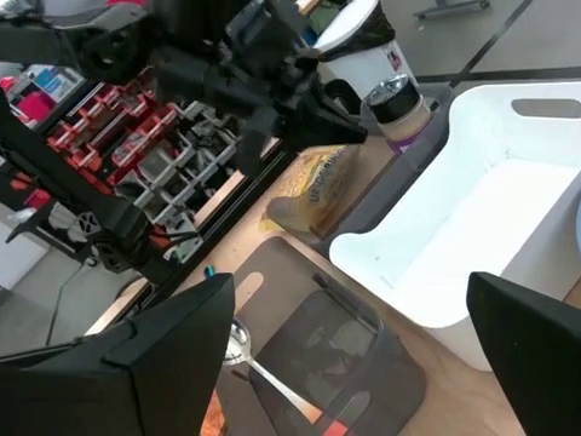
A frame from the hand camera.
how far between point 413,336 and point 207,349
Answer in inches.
10.1 in
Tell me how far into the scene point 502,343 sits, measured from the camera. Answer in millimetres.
87 mm
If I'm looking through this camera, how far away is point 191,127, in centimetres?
224.3 cm
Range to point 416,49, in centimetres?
277.1 cm
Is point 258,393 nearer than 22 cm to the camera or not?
nope
